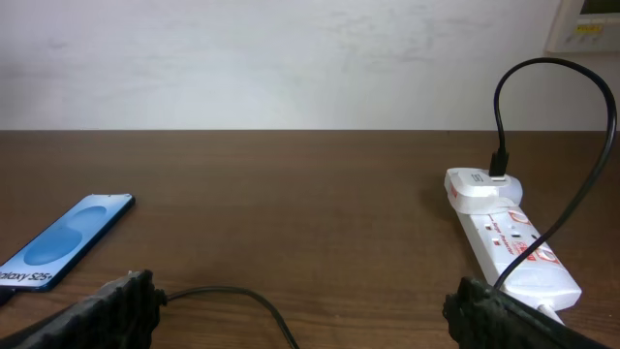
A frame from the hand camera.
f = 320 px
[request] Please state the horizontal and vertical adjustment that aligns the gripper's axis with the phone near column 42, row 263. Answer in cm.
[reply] 28.3 cm left, 15.3 cm down
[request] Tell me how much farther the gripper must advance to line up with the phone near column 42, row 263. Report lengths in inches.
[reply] 7.4 in
